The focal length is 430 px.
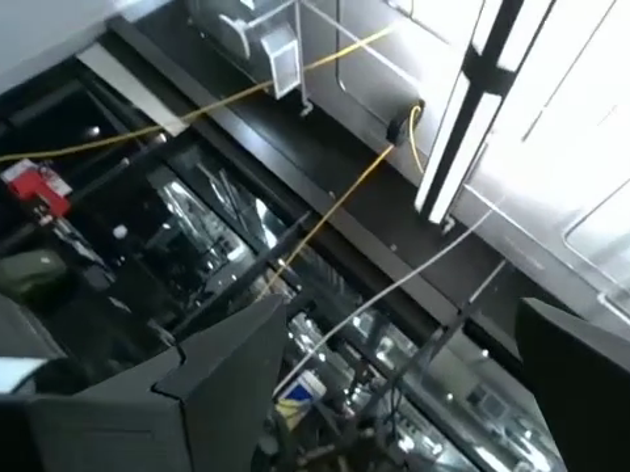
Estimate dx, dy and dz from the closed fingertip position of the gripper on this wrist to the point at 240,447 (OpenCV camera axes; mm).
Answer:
(-35, 20, -26)

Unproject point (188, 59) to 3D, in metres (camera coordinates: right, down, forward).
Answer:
(-0.829, -1.169, 2.914)

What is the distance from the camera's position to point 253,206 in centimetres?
268.8

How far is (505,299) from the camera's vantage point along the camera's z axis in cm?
208.3

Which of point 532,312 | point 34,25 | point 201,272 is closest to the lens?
point 532,312

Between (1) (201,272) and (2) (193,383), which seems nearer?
(2) (193,383)

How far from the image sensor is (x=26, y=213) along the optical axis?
2.40m

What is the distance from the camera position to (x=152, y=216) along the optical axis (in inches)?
110.41

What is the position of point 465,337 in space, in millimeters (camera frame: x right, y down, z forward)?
(780, 528, 2127)

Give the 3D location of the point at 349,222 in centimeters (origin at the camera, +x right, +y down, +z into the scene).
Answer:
(20.0, -7.6, 237.4)

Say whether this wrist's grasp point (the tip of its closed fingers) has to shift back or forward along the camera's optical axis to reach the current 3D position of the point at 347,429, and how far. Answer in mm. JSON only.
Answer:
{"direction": "forward", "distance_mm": 476}

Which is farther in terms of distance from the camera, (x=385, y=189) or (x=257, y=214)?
(x=257, y=214)

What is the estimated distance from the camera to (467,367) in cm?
209.8

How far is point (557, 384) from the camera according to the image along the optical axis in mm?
81

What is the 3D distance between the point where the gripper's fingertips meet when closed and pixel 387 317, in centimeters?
217.4

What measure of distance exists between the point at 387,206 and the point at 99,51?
2284 mm

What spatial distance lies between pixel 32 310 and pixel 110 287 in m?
1.19

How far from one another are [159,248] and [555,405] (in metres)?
2.75

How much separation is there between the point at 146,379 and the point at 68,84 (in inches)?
142.58

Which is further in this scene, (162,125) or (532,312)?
(162,125)

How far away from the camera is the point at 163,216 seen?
2796mm

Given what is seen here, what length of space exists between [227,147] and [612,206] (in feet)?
6.91

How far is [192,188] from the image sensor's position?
8.957 feet

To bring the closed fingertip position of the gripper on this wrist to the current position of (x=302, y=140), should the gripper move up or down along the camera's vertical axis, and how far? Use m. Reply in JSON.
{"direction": "up", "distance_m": 0.595}

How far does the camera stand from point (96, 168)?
2958 millimetres

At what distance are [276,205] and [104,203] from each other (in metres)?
1.07

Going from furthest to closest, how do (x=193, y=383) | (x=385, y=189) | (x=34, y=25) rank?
(x=34, y=25) > (x=385, y=189) > (x=193, y=383)
